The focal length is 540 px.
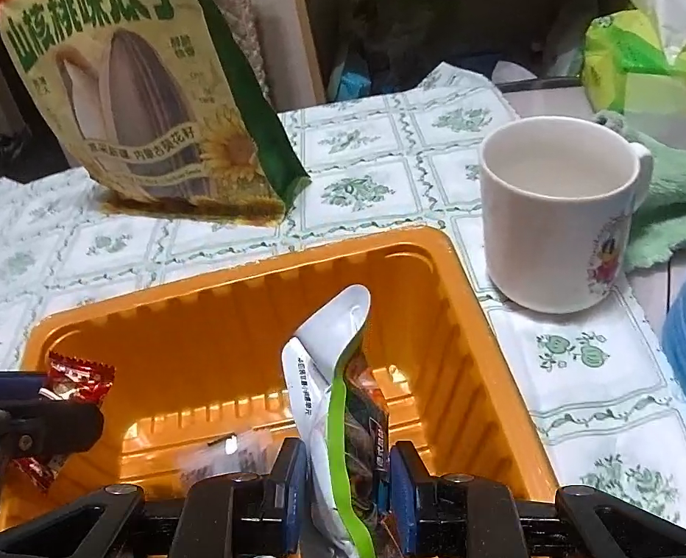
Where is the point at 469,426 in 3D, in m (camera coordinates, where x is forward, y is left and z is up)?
(0.200, -0.048, -0.055)

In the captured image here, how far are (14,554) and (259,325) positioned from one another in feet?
0.667

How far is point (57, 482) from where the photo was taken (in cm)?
21.0

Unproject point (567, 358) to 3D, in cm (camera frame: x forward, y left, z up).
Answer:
(26.1, -11.4, -3.9)

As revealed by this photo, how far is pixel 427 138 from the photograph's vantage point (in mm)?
448

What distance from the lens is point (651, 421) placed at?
0.223 m

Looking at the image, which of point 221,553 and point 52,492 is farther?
point 52,492

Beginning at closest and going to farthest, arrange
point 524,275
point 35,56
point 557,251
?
point 557,251
point 524,275
point 35,56

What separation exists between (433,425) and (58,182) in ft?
1.591

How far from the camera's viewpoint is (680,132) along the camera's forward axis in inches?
14.20

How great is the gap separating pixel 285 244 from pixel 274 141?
7.3 cm

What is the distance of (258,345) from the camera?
0.266 meters

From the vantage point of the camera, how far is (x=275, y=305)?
25.8cm

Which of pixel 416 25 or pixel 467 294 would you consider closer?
pixel 467 294

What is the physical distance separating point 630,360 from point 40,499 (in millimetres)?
286

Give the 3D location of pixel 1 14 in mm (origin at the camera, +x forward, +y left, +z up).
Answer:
(320, 254, 204)

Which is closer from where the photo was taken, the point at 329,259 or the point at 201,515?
the point at 201,515

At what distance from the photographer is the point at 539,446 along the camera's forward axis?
0.543ft

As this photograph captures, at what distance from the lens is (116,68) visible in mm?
325

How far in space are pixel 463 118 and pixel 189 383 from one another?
331 millimetres

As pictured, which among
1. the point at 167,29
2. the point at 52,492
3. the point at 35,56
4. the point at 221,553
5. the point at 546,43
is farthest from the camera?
the point at 546,43

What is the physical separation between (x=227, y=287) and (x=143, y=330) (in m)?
0.048

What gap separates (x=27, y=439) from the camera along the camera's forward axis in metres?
0.143
